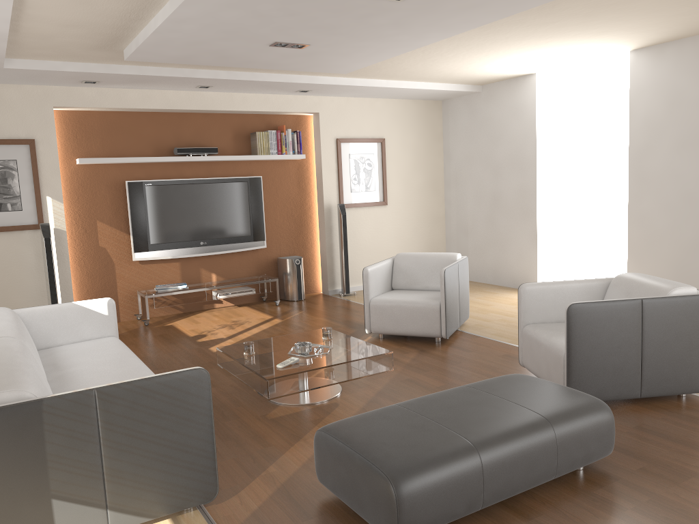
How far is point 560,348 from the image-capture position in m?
3.66

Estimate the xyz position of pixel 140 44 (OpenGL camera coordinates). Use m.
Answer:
(-1.56, 1.63, -4.51)

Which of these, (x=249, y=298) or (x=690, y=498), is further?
(x=249, y=298)

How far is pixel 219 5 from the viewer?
12.0ft

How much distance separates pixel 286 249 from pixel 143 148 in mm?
2108

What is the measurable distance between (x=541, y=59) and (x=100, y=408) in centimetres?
557

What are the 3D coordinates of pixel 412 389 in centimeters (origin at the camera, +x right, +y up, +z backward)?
(43, -87, -411)

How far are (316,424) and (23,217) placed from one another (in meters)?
4.08

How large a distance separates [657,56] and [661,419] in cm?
389

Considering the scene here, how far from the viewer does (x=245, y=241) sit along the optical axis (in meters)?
7.34

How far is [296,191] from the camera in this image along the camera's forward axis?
774cm

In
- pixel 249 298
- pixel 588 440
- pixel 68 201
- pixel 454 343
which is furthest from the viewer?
pixel 249 298

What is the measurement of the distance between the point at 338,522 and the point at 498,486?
2.24ft

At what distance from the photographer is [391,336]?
5.59 metres

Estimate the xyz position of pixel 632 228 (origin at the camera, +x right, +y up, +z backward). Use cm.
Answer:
(290, 35, -620)

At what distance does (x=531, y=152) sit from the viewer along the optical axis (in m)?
7.23

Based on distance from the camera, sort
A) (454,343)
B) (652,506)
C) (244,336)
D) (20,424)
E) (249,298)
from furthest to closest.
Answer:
(249,298), (244,336), (454,343), (652,506), (20,424)

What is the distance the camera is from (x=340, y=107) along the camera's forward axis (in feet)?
25.2

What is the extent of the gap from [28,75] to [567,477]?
17.8ft

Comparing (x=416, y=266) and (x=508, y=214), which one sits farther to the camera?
(x=508, y=214)

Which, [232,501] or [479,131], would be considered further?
[479,131]

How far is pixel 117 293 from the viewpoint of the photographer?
6.72 m

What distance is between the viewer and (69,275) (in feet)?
20.4
